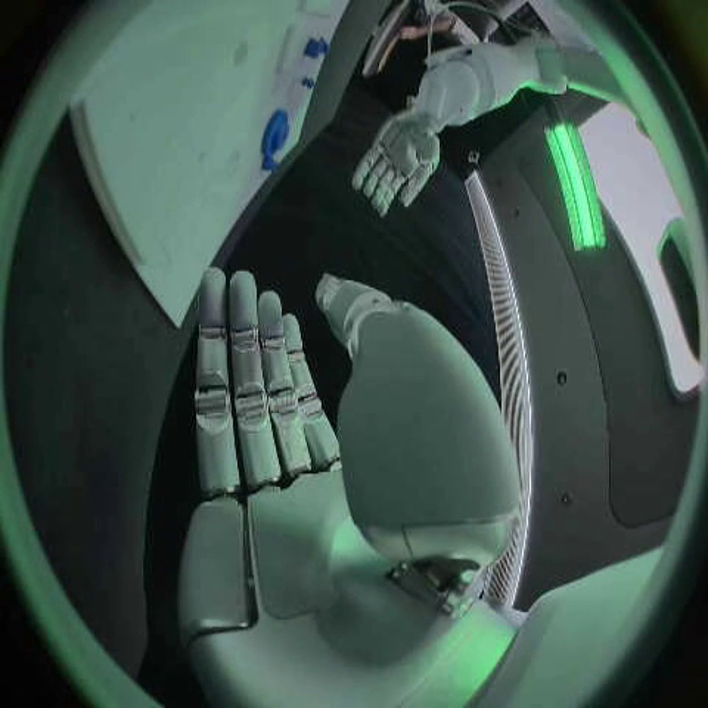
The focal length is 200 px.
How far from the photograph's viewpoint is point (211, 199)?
0.525 ft
